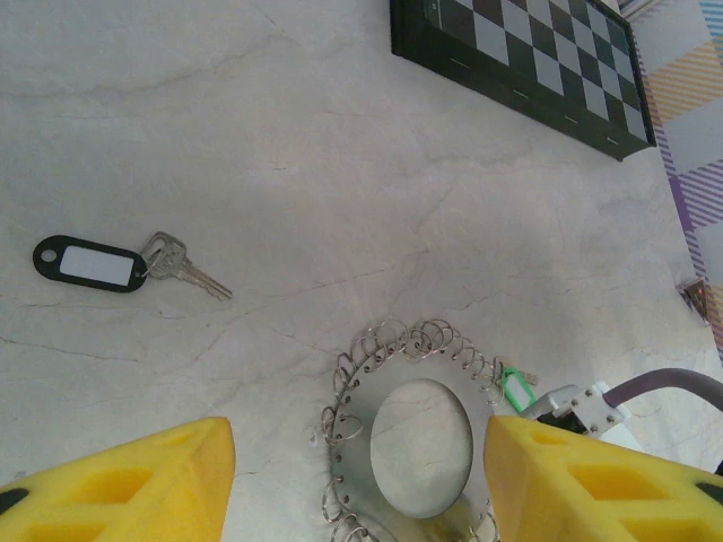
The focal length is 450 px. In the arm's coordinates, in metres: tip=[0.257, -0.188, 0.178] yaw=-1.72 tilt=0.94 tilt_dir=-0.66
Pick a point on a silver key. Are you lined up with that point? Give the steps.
Silver key: pixel (164, 253)
Going straight down, the gripper lands at: (179, 432)
Offset right in the picture: about -0.020 m
Offset up in the picture: about 0.090 m
Picture right, in the arm's axes = (cos(yaw), sin(yaw)) = (cos(-1.72), sin(-1.72)) = (-0.149, -0.989)
Picture up, in the arm's axes = (-sin(yaw), cos(yaw)) = (0.989, -0.149)
Move = offset right * picture right + offset up * picture up = -0.020 * (-0.149, -0.989) + 0.090 * (0.989, -0.149) = (0.092, 0.006) m
Target = tip + move = (0.257, -0.188) + (0.092, 0.006) = (0.349, -0.182) m
Length of the move = sqrt(0.092^2 + 0.006^2) = 0.092 m
Lined up (within 0.02 m)? 0.092 >= 0.02, so no
